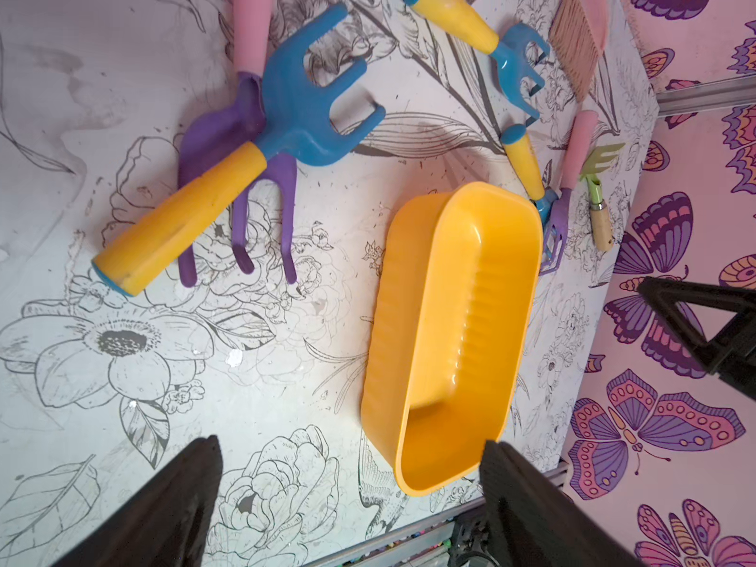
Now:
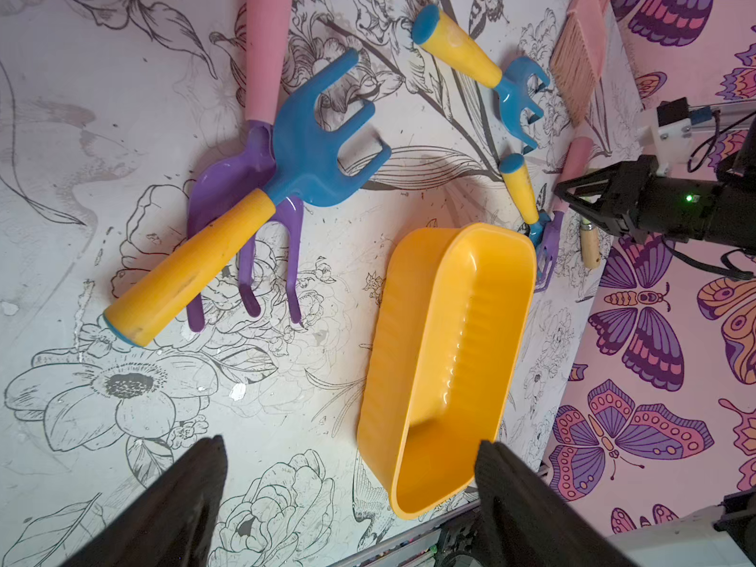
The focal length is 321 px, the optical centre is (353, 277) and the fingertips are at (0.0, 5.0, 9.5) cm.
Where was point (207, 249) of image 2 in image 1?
[196, 199]
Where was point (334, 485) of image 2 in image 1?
[338, 465]
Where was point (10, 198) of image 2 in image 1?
out of view
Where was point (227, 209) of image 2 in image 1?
[218, 162]
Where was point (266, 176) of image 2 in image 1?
[257, 132]
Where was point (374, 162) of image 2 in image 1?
[368, 123]
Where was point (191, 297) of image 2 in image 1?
[182, 249]
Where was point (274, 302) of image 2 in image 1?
[270, 266]
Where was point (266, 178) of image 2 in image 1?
[257, 133]
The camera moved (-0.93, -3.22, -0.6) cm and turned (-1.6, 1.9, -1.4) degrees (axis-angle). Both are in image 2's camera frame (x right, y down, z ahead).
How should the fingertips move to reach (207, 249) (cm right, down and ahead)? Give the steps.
In image 1: (196, 199)
Lens distortion: small
With the camera's turn undone = (196, 199) rotated by (1.6, -1.9, 1.4) degrees = (183, 184)
Disparity in y = 184 - 249 = -65 px
Pixels from centre = 184 - 277 = -93 px
Depth = (focal length * move down - pixels from centre * move ahead) / disparity = (321 * (-3.22) - (-93) * (-0.6)) / (-65) = (-1033.62 - 55.8) / (-65) = -1089.42 / (-65) = 16.8 cm
Right of the camera = (x - centre x) * depth / focal length = (207 - 353) * 16.8 / 321 = -7.6 cm
Down from the camera = (y - centre y) * depth / focal length = (249 - 277) * 16.8 / 321 = -1.5 cm
From the fingertips = (right, down, depth) - fingertips = (-7.6, -1.5, 16.8) - (0.0, 5.0, 9.5) = (-7.6, -6.5, 7.3) cm
Between the fingers? no
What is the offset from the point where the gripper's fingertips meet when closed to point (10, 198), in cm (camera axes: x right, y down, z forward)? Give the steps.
In image 1: out of view, so can't triangulate
Depth ~ 14.3 cm
Right of the camera ~ -15.3 cm
Down from the camera ~ -3.3 cm
From the fingertips = (right, down, depth) - fingertips = (-15.3, -3.3, 14.3) - (0.0, 5.0, 9.5) = (-15.3, -8.3, 4.8) cm
Between the fingers? no
